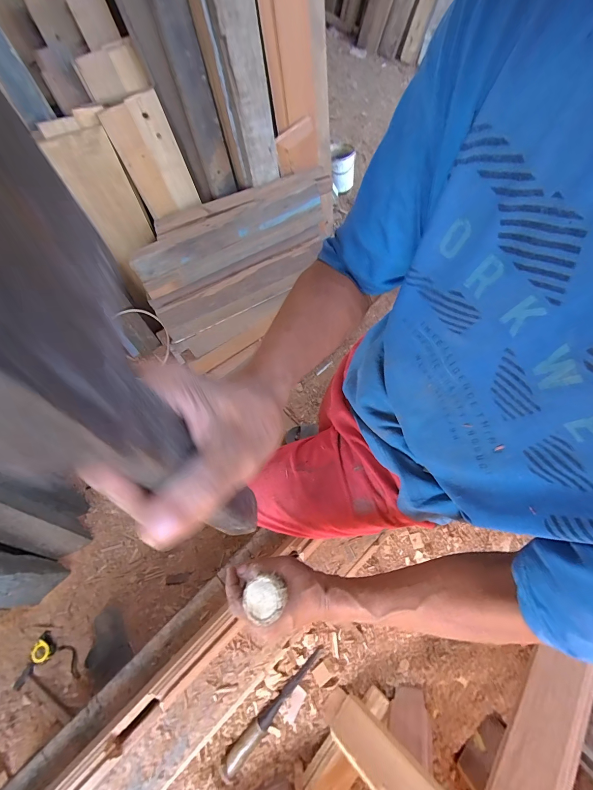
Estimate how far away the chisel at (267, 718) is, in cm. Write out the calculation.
Edge pixels: (320, 645), (223, 780)
True size: about 38.7 cm
Apparent size = sqrt((320 - 223)^2 + (780 - 645)^2) = 166 px
Focal length: about 320 px
Depth = focal length * true size / apparent size = 320 * 38.7 / 166 = 74.6 cm
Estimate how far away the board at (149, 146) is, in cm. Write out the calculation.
Edge pixels: (124, 99), (173, 212)
True size: about 44.7 cm
Apparent size = sqrt((173 - 124)^2 + (212 - 99)^2) = 123 px
Depth = focal length * true size / apparent size = 320 * 44.7 / 123 = 116.3 cm
